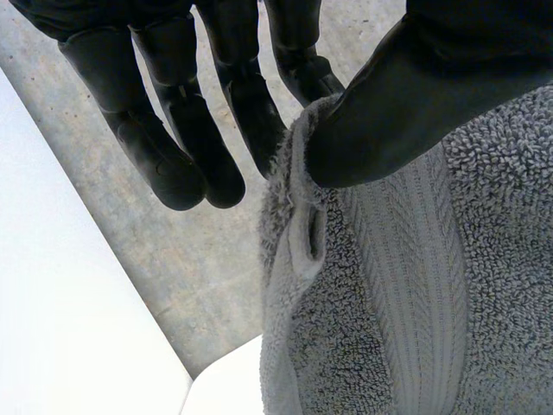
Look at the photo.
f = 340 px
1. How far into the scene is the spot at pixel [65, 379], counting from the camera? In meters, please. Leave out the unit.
0.389
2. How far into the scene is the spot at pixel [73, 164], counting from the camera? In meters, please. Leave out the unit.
0.644
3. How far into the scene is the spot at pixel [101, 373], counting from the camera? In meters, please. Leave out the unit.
0.445
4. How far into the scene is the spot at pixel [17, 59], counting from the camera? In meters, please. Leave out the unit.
0.628
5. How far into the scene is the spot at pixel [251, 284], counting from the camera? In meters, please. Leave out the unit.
0.667
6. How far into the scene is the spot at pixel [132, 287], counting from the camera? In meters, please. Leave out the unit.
0.640
